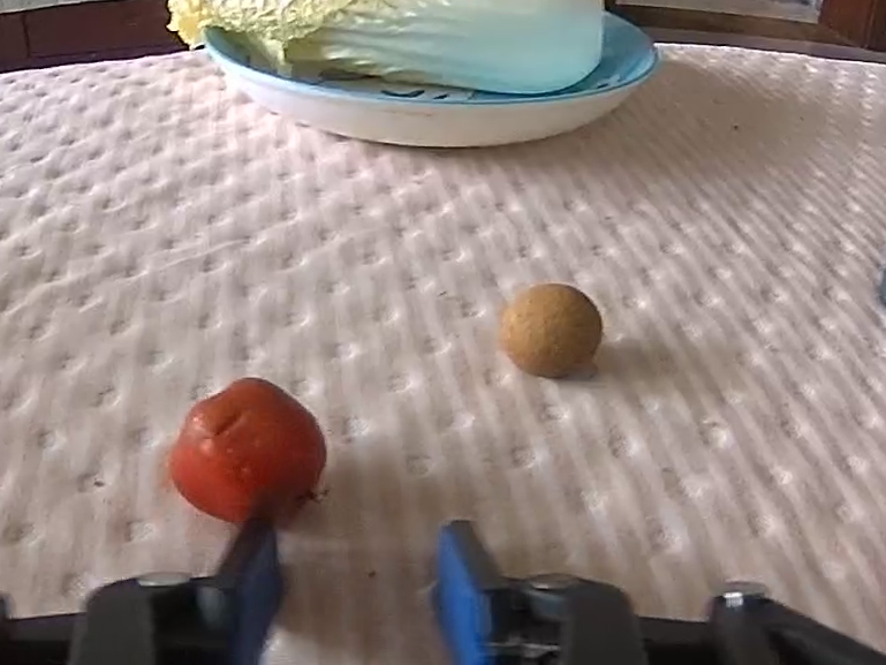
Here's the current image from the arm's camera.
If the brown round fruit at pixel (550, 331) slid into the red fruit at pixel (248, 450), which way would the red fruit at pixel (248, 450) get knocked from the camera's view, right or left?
Left.
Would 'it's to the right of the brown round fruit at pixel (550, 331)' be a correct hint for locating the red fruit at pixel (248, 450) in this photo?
No.
